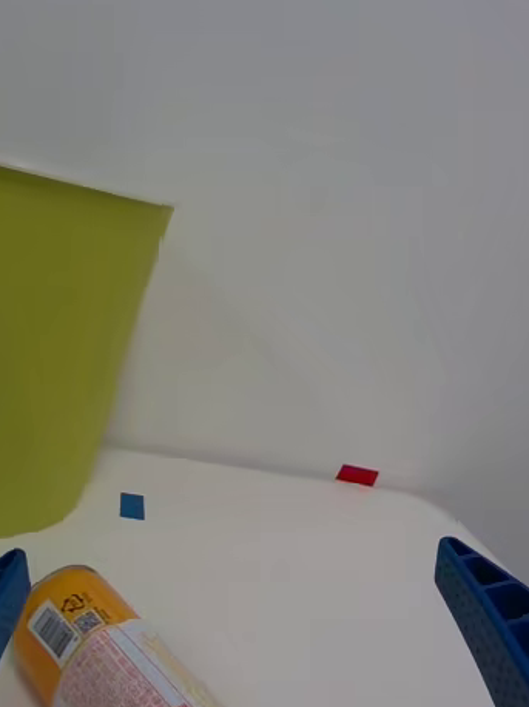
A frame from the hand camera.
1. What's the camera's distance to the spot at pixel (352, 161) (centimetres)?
It's about 51.9cm away.
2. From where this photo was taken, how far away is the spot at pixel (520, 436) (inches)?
Its depth is about 26.0in.
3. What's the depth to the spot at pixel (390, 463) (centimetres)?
Close to 63.9cm.
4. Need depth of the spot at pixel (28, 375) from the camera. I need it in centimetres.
The spot at pixel (28, 375) sits about 34.8cm away.
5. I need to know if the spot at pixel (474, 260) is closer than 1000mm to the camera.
Yes.
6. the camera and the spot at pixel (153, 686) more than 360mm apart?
No.
